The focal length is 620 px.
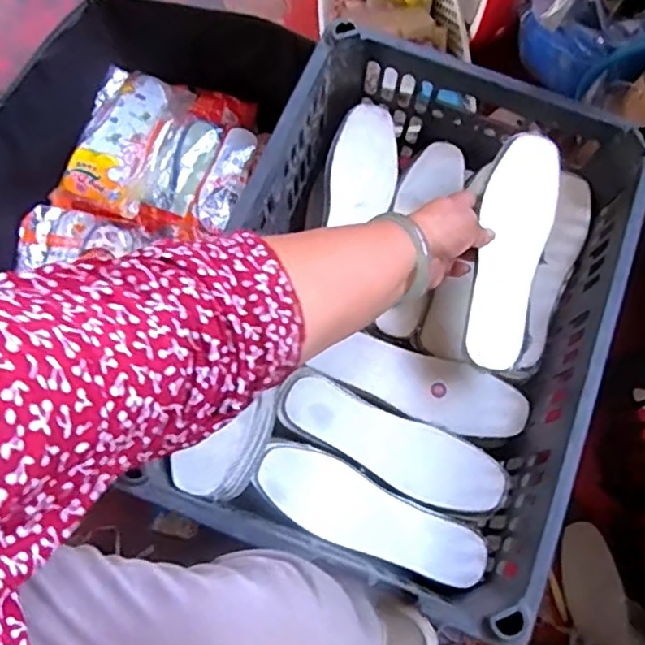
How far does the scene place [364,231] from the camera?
1.478ft

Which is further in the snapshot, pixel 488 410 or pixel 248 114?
pixel 248 114

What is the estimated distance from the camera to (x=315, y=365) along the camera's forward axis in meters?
0.620

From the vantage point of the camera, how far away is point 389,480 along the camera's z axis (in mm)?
596

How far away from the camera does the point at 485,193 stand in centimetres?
57.5

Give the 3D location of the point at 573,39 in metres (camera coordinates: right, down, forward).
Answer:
(0.307, -0.345, 0.749)

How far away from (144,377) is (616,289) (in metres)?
0.441

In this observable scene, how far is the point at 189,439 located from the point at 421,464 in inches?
12.94

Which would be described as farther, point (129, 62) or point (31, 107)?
point (129, 62)

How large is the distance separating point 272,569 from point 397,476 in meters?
0.282

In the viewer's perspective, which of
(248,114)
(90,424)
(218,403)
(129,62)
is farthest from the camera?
(248,114)

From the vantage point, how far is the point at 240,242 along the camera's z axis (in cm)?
36.2

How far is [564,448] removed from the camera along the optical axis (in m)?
0.506

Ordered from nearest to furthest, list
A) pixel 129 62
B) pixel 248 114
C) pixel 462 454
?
pixel 462 454 → pixel 129 62 → pixel 248 114

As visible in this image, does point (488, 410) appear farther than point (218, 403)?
Yes

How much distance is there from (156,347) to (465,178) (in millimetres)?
548

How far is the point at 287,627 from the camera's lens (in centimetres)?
28.9

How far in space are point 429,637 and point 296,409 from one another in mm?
299

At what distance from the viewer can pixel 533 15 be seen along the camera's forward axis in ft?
2.541

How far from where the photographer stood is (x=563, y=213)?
26.07 inches

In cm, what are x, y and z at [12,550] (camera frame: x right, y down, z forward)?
(-11.7, 8.6, 23.6)

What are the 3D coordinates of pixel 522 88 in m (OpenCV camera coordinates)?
(0.198, -0.230, 0.607)

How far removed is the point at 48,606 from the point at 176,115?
694 mm
